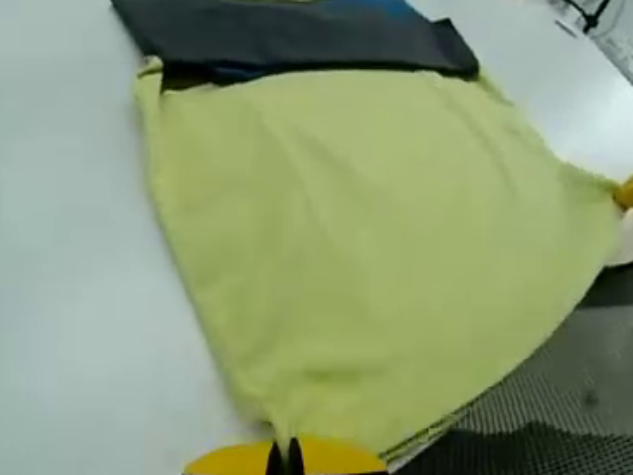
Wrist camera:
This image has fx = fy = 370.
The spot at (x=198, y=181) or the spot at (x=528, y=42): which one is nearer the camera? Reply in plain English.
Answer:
Looks like the spot at (x=198, y=181).
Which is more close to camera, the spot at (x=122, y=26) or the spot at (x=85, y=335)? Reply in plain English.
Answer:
The spot at (x=85, y=335), by the look of it.
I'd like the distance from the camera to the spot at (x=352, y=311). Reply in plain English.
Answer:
Roughly 6.8 in.
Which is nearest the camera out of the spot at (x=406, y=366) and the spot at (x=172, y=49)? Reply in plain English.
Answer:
The spot at (x=406, y=366) sits closer.
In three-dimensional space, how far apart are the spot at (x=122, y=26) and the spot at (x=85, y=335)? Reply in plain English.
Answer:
About 10.1 in.
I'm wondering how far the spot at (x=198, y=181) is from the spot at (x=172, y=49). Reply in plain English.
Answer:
It comes to 4.4 in.
